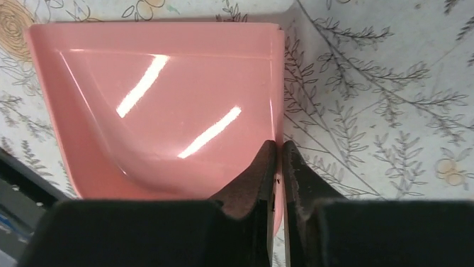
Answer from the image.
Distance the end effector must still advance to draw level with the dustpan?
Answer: 1.5 inches in the pointing direction.
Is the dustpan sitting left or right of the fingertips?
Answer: The dustpan? left.
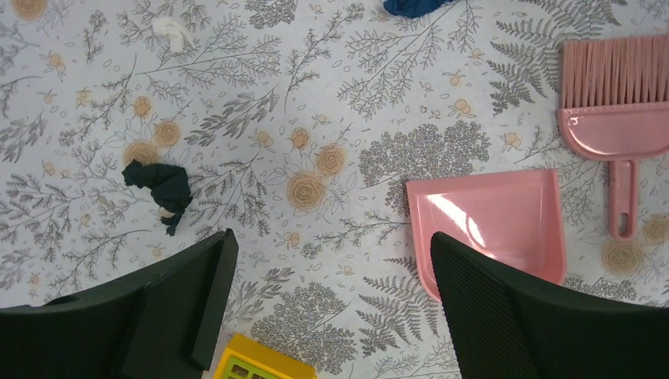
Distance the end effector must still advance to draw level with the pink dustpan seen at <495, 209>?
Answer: 5.0 inches in the pointing direction.
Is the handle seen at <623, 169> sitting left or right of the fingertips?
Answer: The handle? right.
